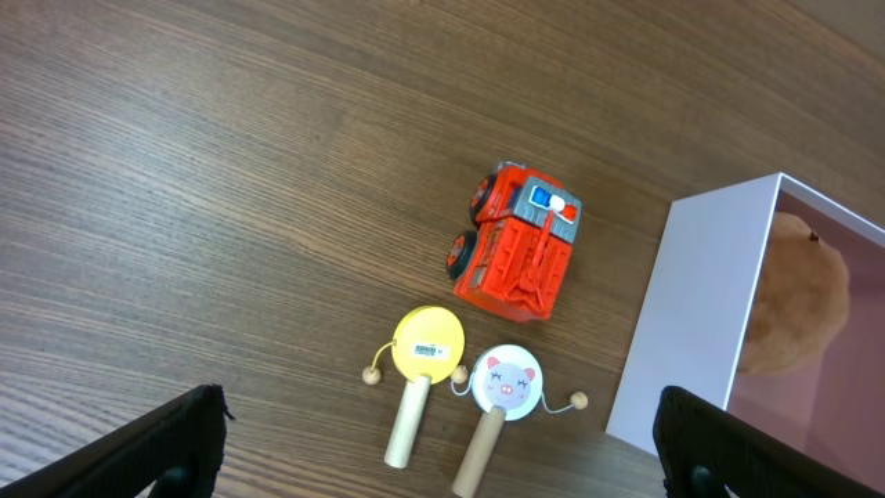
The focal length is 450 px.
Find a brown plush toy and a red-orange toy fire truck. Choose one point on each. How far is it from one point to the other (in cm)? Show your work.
Brown plush toy: at (799, 303), depth ≈ 27.0 cm
Red-orange toy fire truck: at (508, 257), depth ≈ 24.7 cm
Difference across the image ≈ 18.4 cm
Depth difference = 27.0 − 24.7 = 2.3 cm
Total distance = √(difference across the image² + depth difference²) = √(18.4² + 2.3²) = 18.5 cm
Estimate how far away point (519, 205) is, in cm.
25.3
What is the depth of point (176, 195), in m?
0.269
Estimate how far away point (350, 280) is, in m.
0.291
